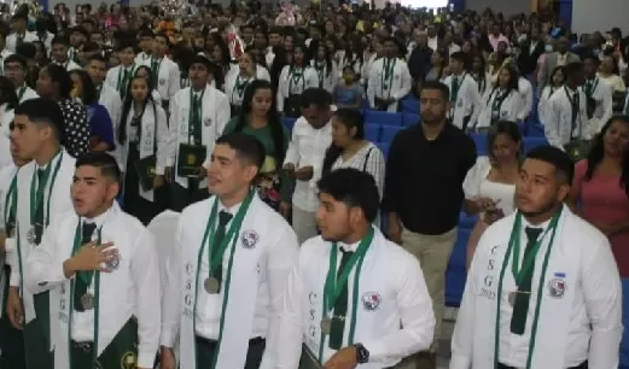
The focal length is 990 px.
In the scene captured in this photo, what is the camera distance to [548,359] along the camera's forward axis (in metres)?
3.64

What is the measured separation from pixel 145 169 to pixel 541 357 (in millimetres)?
5478

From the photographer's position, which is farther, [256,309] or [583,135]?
[583,135]

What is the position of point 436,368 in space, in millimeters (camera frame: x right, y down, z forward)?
(815, 1230, 6700)

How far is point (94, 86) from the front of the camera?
8.72 m

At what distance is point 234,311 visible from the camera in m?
3.98

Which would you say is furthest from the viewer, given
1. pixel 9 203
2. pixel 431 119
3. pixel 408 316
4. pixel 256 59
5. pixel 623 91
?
pixel 256 59

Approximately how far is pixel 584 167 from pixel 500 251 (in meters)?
2.46

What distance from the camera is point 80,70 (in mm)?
8112

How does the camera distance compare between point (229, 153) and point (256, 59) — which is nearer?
point (229, 153)

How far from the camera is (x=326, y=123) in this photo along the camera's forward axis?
683 centimetres

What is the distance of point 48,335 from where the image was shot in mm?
4273

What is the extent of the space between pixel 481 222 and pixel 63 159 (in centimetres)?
238

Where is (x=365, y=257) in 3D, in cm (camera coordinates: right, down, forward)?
(18, 27, 362)

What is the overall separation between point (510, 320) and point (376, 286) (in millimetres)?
535

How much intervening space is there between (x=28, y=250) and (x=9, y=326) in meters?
0.71

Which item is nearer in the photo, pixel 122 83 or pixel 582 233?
pixel 582 233

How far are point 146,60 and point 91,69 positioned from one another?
2980 mm

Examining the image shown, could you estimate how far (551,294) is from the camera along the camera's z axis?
3637 millimetres

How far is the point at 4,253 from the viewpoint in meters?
5.15

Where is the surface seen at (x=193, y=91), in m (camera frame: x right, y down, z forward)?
(-1.07, -0.83, 8.76)

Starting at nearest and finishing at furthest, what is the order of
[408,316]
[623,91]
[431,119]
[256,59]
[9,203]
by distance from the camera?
[408,316], [9,203], [431,119], [623,91], [256,59]

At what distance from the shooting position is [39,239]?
185 inches
